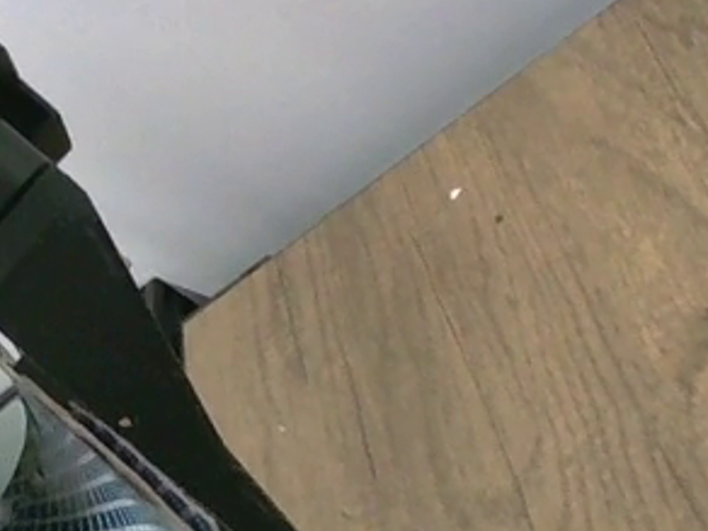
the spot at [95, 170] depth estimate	62.3cm.
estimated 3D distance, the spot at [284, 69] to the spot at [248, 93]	2.8cm.
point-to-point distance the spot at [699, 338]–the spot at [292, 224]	35.6cm.
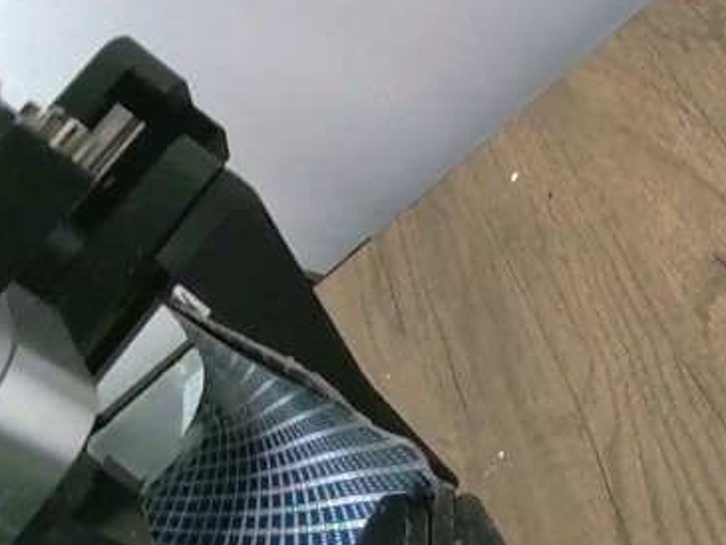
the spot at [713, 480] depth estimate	31.8cm.
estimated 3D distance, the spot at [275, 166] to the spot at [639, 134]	30.6cm.
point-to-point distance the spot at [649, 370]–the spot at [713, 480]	6.3cm.
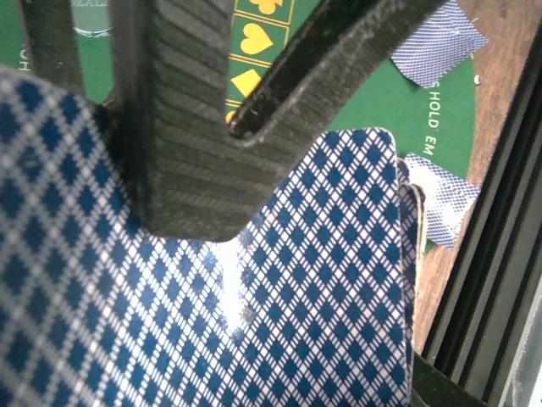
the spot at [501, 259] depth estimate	34.6cm.
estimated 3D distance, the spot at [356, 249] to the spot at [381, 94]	32.2cm.
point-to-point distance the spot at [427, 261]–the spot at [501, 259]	8.8cm.
